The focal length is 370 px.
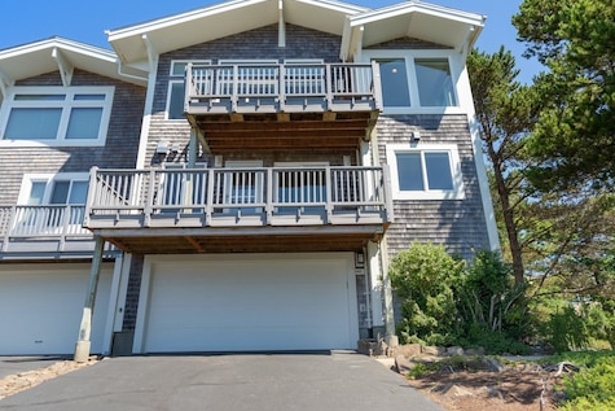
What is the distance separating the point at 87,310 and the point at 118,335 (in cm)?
136

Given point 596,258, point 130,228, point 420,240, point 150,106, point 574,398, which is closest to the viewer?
point 574,398

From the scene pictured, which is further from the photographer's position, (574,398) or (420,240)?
(420,240)

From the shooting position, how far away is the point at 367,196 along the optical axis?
26.1 ft

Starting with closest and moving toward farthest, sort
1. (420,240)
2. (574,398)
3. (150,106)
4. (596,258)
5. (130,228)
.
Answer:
(574,398)
(130,228)
(420,240)
(150,106)
(596,258)

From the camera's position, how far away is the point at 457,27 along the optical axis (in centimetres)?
1060

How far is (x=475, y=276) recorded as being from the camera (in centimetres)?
801

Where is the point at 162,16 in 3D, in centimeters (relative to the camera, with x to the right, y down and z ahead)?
(-427, -557, 1078)

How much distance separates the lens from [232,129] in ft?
30.6

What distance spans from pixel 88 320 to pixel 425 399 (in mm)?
6690

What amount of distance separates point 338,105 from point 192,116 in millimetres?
3496

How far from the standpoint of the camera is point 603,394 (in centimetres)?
394

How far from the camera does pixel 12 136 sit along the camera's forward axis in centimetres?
1126

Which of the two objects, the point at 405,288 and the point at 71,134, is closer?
the point at 405,288

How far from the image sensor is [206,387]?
501 cm

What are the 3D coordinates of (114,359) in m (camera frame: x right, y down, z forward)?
(-3.89, 3.10, 7.42)

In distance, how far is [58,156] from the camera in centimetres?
1109

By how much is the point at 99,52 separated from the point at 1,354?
885cm

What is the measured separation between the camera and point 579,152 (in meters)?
6.85

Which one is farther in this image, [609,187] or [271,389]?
[609,187]

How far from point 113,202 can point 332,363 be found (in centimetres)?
587

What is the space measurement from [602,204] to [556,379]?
962 centimetres

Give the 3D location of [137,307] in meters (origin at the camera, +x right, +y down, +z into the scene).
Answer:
(-4.13, 2.48, 8.95)
